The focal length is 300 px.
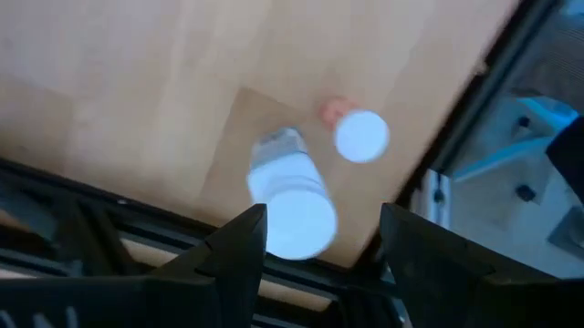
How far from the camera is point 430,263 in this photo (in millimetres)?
69

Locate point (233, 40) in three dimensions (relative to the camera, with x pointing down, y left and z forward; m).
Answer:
(-0.078, 0.038, 0.182)

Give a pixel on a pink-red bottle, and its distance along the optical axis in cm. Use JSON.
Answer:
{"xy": [351, 132], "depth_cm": 14.6}

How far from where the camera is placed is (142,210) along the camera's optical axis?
21.4 cm

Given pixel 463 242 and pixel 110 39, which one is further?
pixel 110 39

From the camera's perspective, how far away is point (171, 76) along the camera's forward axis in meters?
0.187

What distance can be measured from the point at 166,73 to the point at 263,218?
13.8 cm

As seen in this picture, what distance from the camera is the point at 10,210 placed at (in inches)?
7.26

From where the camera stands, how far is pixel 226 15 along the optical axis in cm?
17.6

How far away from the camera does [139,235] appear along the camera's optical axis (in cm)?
20.7

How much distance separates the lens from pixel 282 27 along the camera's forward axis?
0.181 metres

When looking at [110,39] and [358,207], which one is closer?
[110,39]

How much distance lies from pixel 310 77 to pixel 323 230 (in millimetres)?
104

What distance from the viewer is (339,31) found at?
184mm

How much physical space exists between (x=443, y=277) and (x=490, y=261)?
0.011 m

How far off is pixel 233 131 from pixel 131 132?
0.068m

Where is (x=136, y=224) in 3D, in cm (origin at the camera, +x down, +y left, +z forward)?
(4.1, 11.1, 20.6)

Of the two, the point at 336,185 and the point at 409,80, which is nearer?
the point at 409,80

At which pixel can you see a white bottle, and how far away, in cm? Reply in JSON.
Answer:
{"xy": [290, 195], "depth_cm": 13.2}
